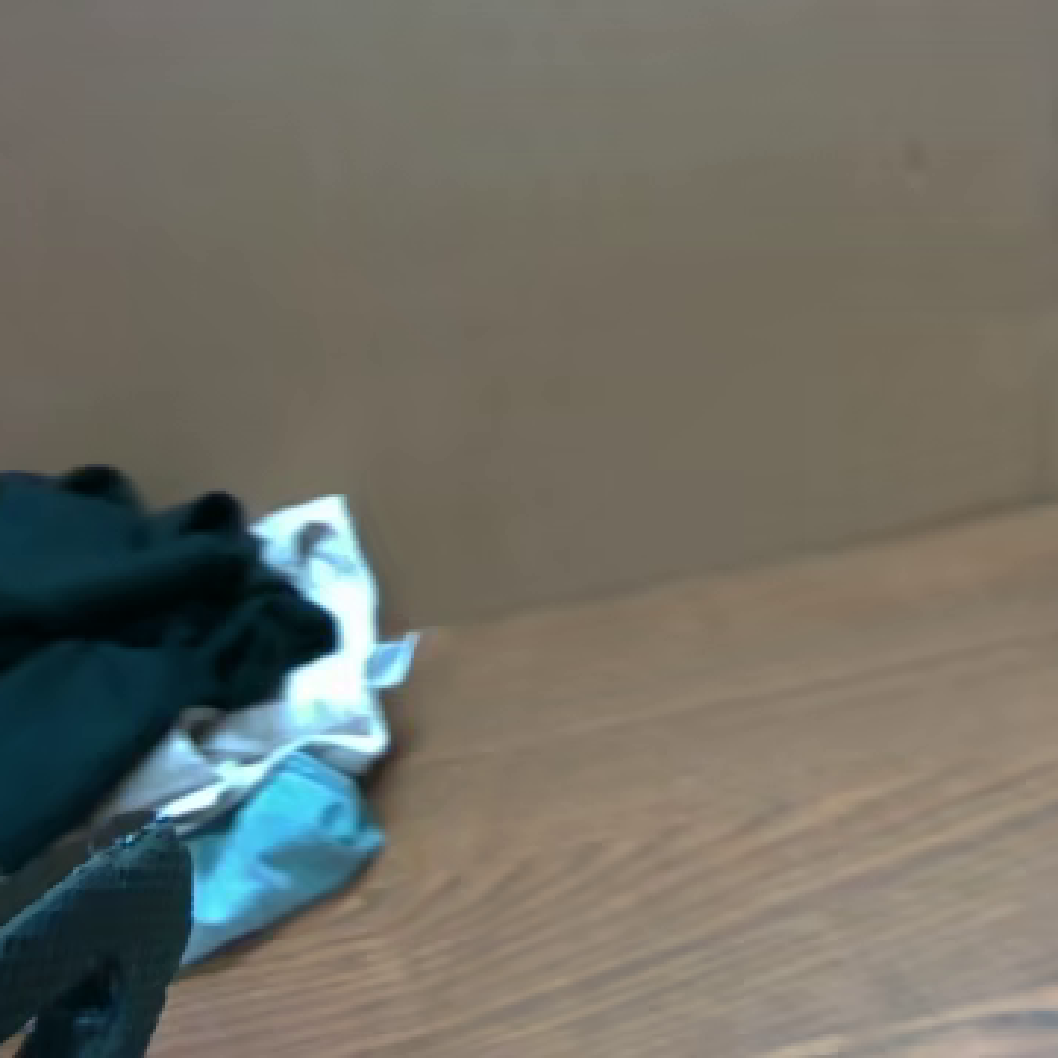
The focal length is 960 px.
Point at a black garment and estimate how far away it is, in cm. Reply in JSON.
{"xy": [45, 615], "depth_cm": 36.8}
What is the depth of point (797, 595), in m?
0.60
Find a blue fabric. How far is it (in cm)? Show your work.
Location: (280, 853)
Edges: (238, 809), (291, 913)
Size in the image = sqrt((291 - 238)^2 + (913 - 809)^2) = 117 px
Actual size ≈ 4.9 cm
Distance = focal length * actual size / size in the image = 960 * 4.9 / 117 = 40.2 cm
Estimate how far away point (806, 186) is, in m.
0.56
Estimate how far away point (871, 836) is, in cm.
39.2
